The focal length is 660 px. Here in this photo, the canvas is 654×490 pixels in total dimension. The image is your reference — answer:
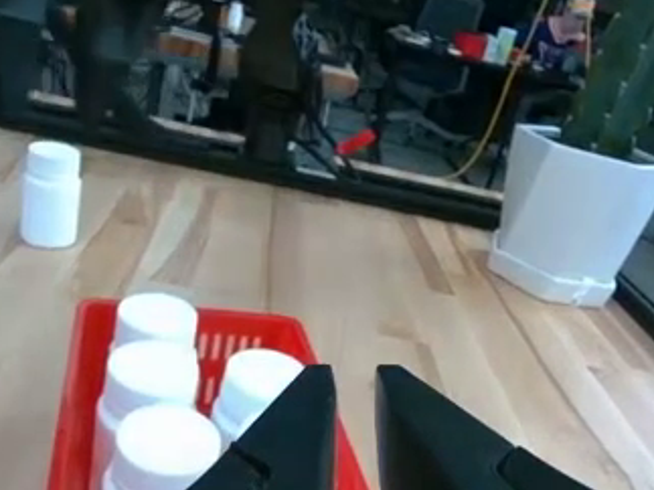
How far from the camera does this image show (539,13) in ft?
11.75

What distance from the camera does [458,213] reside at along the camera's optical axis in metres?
0.79

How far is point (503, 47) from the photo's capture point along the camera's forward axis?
3571mm

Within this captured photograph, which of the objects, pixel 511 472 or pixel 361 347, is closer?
pixel 511 472

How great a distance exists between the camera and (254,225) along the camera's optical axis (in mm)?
627

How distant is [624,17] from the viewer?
1.882 feet

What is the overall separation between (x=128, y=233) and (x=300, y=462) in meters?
0.51

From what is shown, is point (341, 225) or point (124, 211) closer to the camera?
point (124, 211)

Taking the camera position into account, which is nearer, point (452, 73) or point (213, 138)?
point (213, 138)

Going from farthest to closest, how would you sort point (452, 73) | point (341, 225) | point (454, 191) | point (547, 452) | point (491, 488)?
point (452, 73), point (454, 191), point (341, 225), point (547, 452), point (491, 488)

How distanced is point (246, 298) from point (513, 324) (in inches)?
9.15

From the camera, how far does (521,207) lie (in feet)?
2.06

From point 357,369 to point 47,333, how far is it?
19.7 cm

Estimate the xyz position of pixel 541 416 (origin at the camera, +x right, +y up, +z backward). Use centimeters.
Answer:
(14.4, -11.5, -43.7)

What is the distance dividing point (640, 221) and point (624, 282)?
0.292 feet

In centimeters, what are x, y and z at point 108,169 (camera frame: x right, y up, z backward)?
(-22.7, 7.8, -67.9)

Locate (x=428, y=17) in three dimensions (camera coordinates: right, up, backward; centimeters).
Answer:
(53.4, 120.1, -358.2)

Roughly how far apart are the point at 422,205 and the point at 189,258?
0.34 metres

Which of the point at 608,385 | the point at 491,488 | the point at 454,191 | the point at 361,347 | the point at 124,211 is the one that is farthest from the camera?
the point at 454,191

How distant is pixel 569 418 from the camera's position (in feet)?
1.45

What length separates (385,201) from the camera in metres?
0.78

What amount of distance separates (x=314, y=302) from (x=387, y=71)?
126.30 inches

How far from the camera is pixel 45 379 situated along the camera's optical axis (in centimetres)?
34.8
